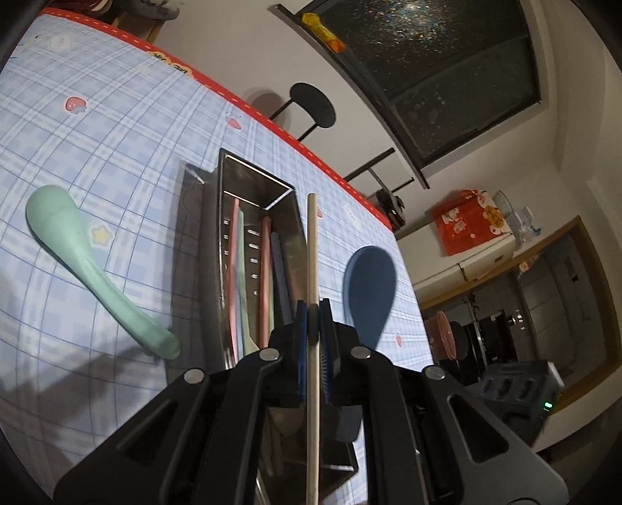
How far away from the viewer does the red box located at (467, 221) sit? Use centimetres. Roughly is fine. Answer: about 157 cm
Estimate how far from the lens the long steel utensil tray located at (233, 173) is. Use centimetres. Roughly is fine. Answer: about 21 cm
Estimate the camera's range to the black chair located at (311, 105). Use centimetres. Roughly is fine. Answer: about 87 cm
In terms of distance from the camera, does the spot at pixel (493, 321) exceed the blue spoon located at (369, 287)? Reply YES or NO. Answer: YES
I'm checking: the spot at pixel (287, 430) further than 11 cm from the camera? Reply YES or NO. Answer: YES
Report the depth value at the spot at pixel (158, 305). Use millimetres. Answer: about 130 mm
